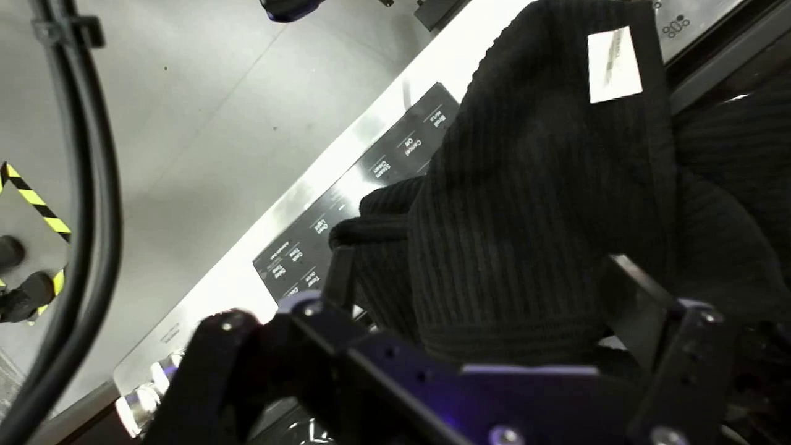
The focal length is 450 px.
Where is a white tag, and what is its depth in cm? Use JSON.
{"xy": [614, 65], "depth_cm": 26.7}
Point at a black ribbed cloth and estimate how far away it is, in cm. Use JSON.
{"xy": [525, 216], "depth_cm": 24.8}
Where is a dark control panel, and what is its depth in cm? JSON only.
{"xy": [395, 151], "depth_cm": 37.8}
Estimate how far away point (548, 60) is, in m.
0.275
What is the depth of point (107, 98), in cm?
145.9
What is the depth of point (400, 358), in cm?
9.0
